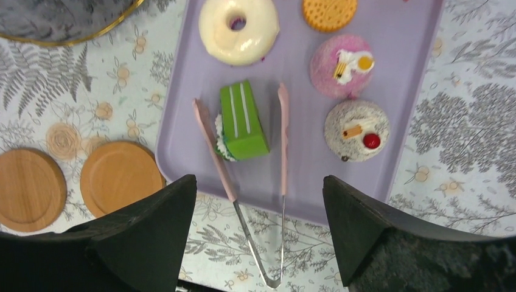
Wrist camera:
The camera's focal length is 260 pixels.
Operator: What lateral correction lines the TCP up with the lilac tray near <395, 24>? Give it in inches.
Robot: Right 4.8 in.
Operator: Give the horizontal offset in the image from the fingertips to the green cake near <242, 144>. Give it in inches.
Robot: Left 0.5 in.
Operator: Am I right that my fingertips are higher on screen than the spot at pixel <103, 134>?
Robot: No.
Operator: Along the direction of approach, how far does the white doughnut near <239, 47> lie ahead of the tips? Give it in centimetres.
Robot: 12.3 cm.
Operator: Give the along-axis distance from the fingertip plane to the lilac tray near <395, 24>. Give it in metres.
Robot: 0.155 m.
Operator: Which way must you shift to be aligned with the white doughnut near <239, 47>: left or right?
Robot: Left.
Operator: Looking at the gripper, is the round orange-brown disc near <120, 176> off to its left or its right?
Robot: Left.
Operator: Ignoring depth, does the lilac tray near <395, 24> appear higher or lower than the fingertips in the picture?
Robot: Higher.
